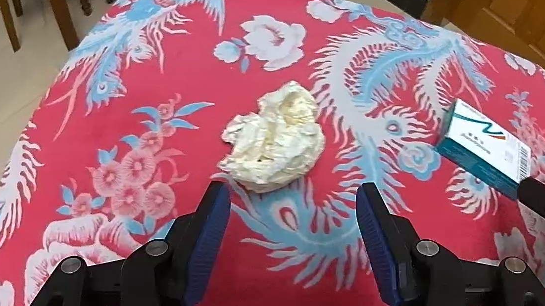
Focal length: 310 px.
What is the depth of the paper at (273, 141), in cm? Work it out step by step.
Physical size: about 4.1 cm
Edges: (251, 112), (299, 176)
Size in pixels = sqrt((299 - 251)^2 + (176 - 112)^2) = 80 px
Depth = focal length * physical size / size in pixels = 310 * 4.1 / 80 = 15.9 cm
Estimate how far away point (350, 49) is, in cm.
27.6
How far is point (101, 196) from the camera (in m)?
0.153
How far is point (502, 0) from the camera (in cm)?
119.4
